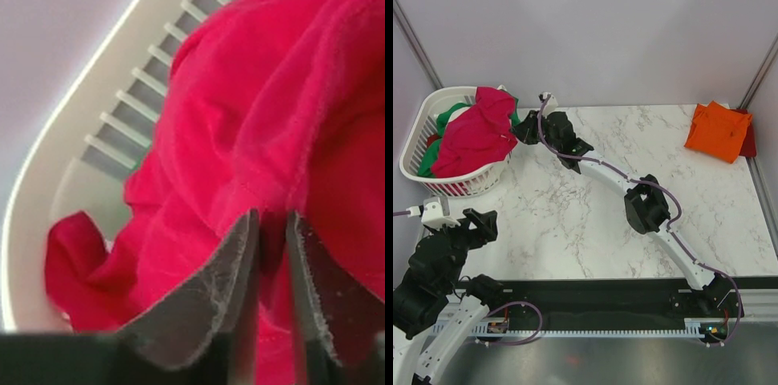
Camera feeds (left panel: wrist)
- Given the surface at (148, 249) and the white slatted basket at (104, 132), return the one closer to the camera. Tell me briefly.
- It's the surface at (148, 249).
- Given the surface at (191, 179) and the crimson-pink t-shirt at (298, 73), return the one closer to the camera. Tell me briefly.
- It's the crimson-pink t-shirt at (298, 73).
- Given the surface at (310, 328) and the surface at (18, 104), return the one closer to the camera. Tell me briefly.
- It's the surface at (310, 328).
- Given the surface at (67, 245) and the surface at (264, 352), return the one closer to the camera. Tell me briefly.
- It's the surface at (264, 352).
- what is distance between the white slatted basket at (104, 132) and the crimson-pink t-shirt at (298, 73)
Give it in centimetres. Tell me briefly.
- Somewhere around 34.0 cm.
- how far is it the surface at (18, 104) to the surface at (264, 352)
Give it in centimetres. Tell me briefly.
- Roughly 34.1 cm.
